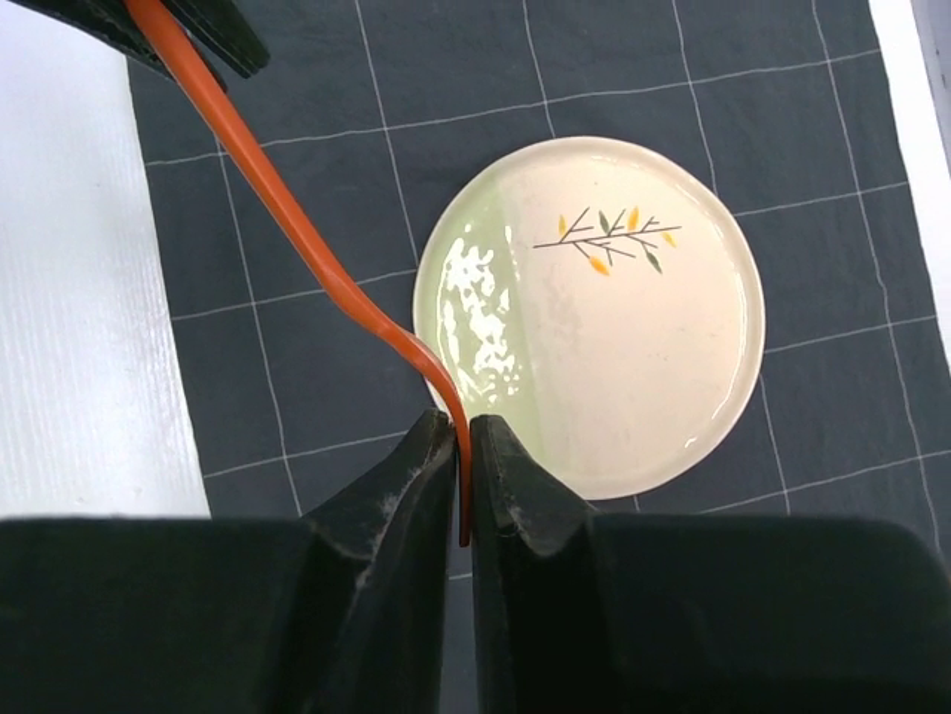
[request] Which is closer to the gripper's jaws: the plate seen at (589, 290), or the placemat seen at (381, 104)?
[reply] the plate
